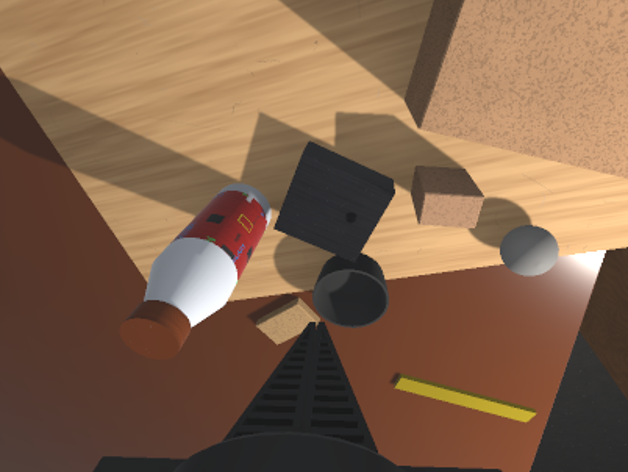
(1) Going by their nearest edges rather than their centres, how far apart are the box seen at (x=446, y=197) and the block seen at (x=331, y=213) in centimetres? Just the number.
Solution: 1.5
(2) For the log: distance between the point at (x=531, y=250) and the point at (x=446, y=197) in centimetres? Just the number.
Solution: 8.8
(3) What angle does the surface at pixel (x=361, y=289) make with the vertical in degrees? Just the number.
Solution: 90
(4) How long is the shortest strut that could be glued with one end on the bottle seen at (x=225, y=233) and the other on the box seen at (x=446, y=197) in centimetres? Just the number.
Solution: 11.8
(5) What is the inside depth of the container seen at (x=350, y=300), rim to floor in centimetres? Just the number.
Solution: 2.9
